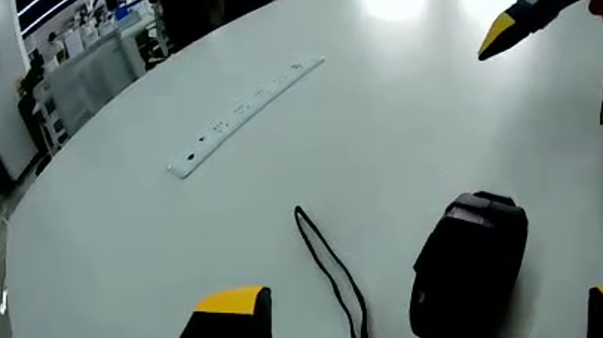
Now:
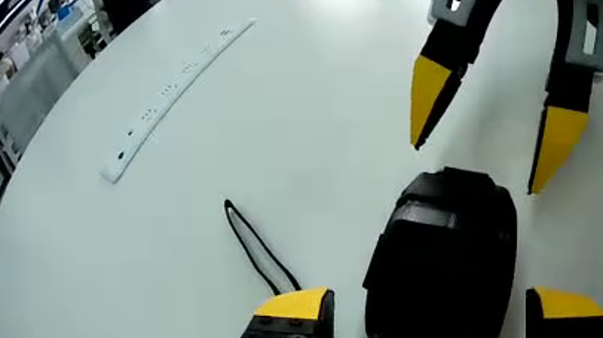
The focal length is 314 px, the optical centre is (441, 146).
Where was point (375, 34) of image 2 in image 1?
[433, 85]
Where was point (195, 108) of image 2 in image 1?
[269, 128]
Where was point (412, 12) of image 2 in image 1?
[466, 68]
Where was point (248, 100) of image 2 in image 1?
[320, 128]
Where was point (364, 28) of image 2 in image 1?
[424, 79]
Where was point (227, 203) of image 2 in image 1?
[298, 209]
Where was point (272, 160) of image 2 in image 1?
[341, 180]
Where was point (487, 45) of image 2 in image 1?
[530, 102]
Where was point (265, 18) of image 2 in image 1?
[334, 58]
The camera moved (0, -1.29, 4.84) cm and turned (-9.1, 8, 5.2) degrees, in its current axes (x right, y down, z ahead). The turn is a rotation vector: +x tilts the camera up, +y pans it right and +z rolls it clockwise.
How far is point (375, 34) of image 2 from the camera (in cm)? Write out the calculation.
Match in image 1: (433, 85)
Lens distortion: too large to triangulate
Depth by eye ≈ 32.3 cm
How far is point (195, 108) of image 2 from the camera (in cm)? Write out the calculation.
Match in image 1: (269, 128)
Lens distortion: too large to triangulate
Depth by eye ≈ 24.5 cm
